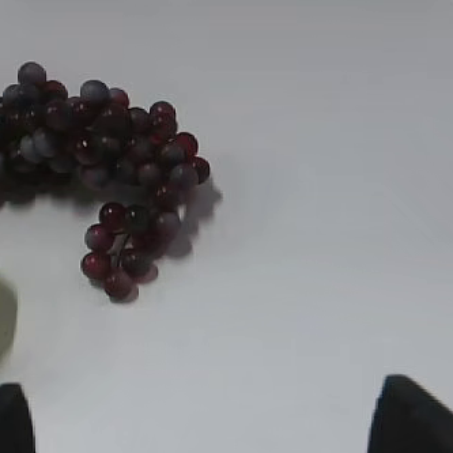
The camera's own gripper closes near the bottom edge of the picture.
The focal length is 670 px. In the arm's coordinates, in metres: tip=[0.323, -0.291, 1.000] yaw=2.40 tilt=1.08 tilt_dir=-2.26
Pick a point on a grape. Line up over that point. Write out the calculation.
Grape: at (95, 265)
Spot straight below the gripper: below the image
Gap right in the image ≈ -0.080 m
Gap up in the image ≈ 0.203 m
Image right, in the arm's axes = (cos(yaw), sin(yaw)) = (cos(2.40), sin(2.40)) = (-0.737, 0.675)
Image up, in the arm's axes = (-sin(yaw), cos(yaw)) = (-0.675, -0.737)
Move = gap right × image right + gap up × image up = -0.080 × (-0.737, 0.675) + 0.203 × (-0.675, -0.737) = (-0.078, -0.204) m
Target = tip + move = (0.323, -0.291) + (-0.078, -0.204) = (0.245, -0.495) m
Distance to move = √((-0.078)² + (-0.204)²) = 0.218 m
Lined up already (within 0.02 m)? 0.218 ≥ 0.02, so no
